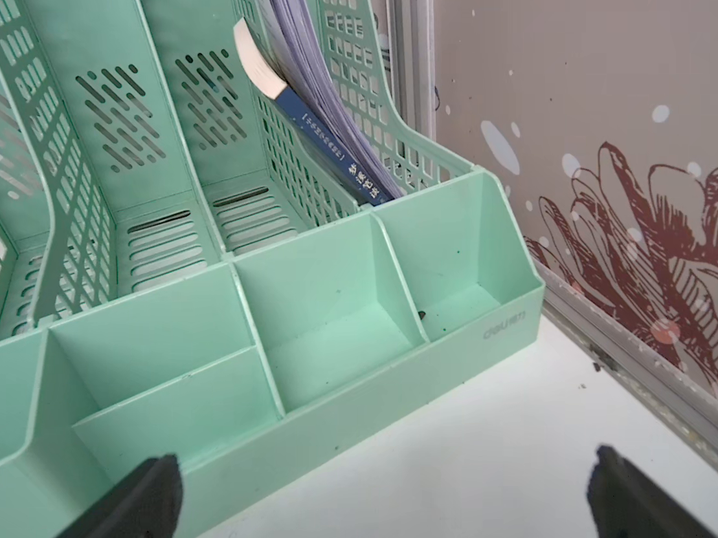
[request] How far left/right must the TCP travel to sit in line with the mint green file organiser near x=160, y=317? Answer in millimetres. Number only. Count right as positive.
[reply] -109
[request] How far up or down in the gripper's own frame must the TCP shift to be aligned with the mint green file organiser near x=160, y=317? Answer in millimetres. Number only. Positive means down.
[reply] 43
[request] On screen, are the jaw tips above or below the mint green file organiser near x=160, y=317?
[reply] below
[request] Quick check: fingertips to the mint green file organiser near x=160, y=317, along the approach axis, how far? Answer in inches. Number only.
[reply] 4.3
